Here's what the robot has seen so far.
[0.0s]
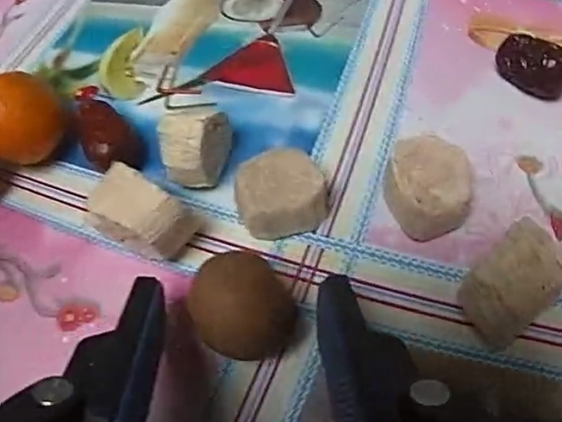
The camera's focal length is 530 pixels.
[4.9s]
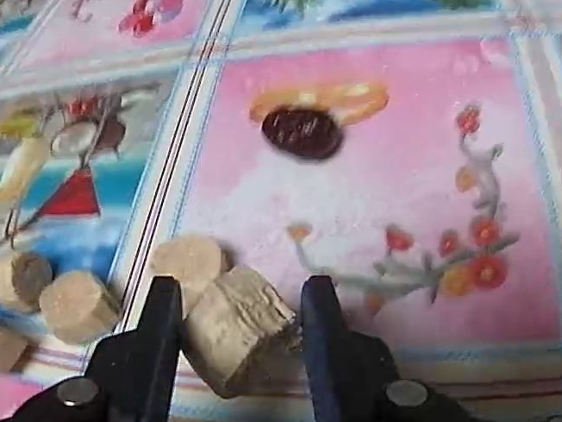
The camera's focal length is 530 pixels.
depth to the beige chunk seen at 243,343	10.4 cm
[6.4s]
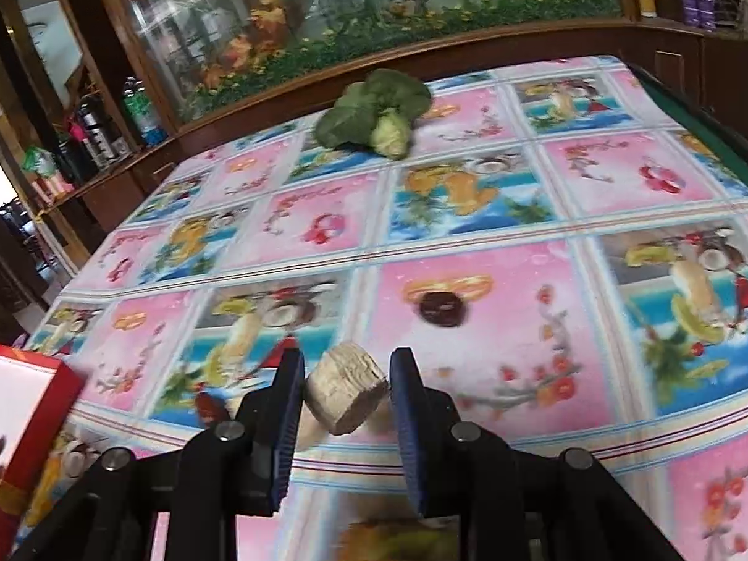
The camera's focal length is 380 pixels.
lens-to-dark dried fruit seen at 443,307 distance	20.4 cm
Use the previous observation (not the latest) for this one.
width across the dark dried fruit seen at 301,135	1.8 cm
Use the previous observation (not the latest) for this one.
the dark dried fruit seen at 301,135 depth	17.6 cm
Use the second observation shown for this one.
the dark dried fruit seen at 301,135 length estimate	2.9 cm
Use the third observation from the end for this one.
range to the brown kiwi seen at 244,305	11.0 cm
